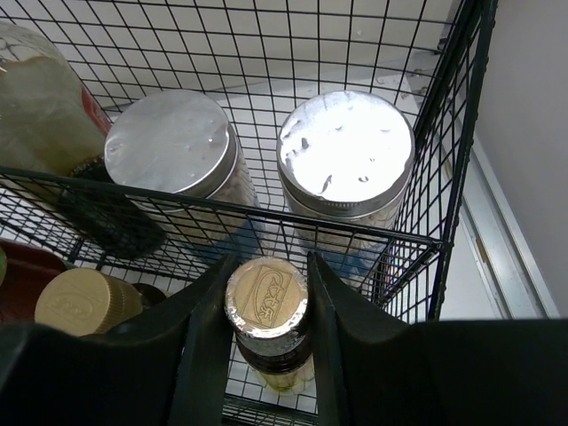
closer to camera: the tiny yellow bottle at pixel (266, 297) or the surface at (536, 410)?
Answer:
surface at (536, 410)
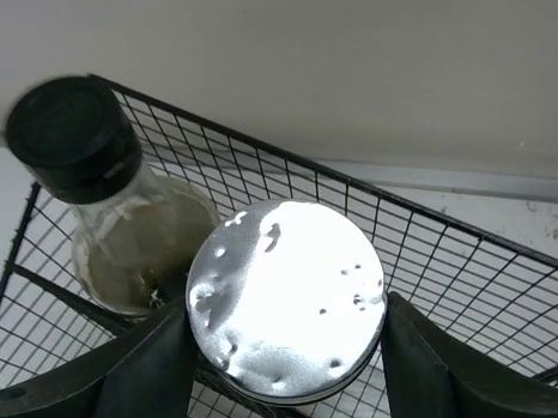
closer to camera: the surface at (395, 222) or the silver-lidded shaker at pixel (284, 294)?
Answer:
silver-lidded shaker at pixel (284, 294)
